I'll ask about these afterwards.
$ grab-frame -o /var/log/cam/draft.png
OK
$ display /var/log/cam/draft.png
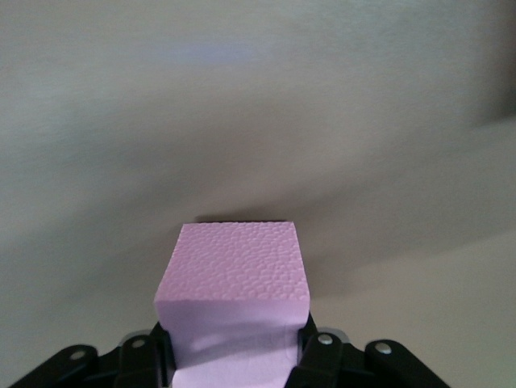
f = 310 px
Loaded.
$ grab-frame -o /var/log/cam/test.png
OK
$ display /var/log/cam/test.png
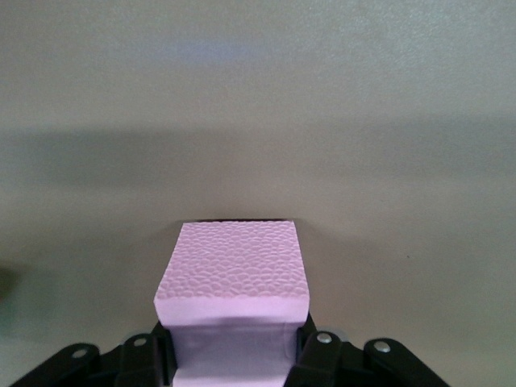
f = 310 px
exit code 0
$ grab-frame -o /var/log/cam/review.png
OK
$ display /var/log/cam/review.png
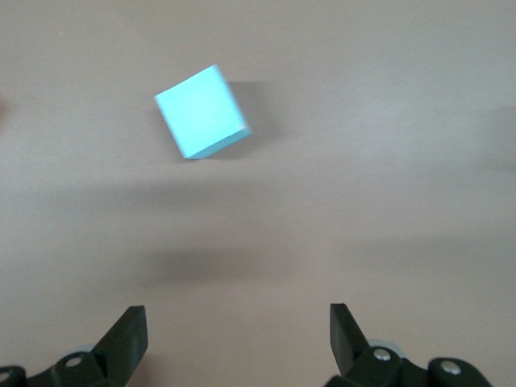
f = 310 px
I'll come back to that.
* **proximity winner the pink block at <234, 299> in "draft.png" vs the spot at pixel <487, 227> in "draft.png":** The pink block at <234, 299> in "draft.png"
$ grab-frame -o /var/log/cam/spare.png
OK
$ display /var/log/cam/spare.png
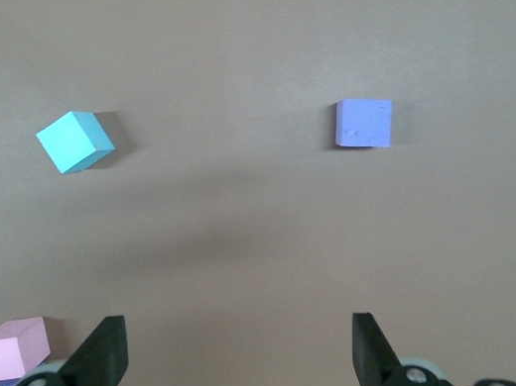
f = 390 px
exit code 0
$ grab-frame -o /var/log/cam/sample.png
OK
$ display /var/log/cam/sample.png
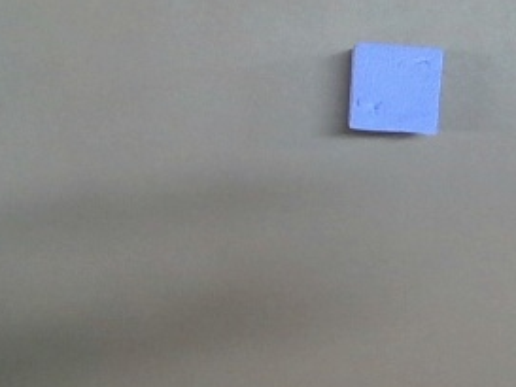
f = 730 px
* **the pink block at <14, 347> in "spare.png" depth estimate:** 22 inches
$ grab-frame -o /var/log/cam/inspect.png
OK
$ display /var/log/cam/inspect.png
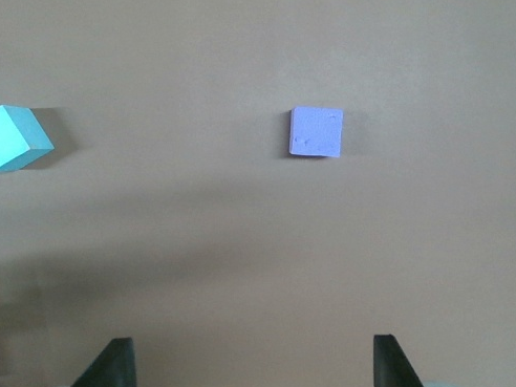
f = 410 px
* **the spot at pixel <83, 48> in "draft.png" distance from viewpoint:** 6 inches
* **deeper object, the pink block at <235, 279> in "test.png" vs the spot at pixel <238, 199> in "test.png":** The spot at pixel <238, 199> in "test.png"
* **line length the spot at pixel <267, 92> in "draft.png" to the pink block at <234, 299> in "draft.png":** 4 inches
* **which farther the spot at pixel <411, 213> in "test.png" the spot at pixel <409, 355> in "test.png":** The spot at pixel <411, 213> in "test.png"
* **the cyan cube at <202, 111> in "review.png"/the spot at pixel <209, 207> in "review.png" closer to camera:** The cyan cube at <202, 111> in "review.png"
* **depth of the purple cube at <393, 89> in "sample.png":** 20 inches
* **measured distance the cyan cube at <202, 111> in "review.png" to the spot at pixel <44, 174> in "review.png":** 9 inches
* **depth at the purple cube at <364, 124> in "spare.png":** 19 inches
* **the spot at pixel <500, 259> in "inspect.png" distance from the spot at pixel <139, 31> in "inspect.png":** 24 inches
